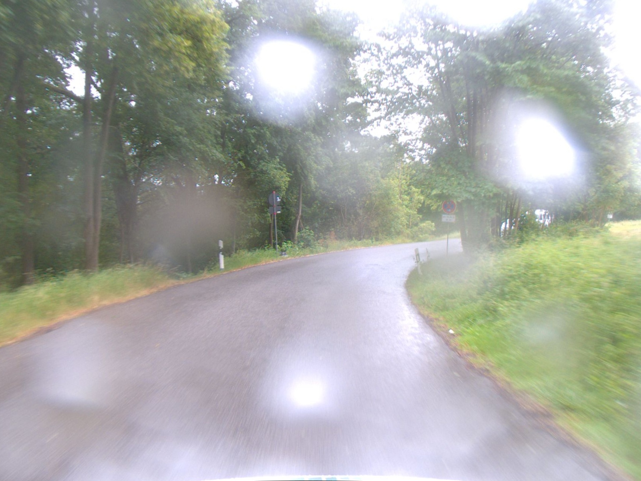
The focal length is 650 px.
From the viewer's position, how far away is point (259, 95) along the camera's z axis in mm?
31903

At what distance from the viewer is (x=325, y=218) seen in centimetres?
5483

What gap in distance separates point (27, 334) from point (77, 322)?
80 cm

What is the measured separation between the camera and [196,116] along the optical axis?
27.7 metres

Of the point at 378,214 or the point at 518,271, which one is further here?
the point at 378,214

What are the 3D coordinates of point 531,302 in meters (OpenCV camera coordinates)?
(3.09, 0.86, 9.55)

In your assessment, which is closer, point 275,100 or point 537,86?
point 537,86

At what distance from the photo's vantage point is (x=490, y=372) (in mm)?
7487

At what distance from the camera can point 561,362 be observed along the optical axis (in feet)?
24.6

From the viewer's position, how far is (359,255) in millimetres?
33390

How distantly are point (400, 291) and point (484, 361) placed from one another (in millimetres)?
9127

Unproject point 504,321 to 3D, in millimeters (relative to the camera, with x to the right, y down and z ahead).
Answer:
(2996, 1249, 10612)

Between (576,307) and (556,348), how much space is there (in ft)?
2.66

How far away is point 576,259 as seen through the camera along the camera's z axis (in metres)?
10.9

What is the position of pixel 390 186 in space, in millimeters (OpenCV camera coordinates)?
(5961, -4401, 54998)

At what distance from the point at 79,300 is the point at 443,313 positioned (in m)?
6.89

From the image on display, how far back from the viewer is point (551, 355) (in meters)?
7.89

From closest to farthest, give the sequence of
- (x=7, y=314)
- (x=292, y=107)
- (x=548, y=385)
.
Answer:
(x=548, y=385) → (x=7, y=314) → (x=292, y=107)

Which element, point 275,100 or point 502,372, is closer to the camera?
point 502,372

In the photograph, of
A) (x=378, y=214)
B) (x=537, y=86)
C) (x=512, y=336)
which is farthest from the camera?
(x=378, y=214)

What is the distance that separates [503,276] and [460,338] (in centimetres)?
316

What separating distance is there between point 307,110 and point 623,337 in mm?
29348

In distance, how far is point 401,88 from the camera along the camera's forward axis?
61.8 feet
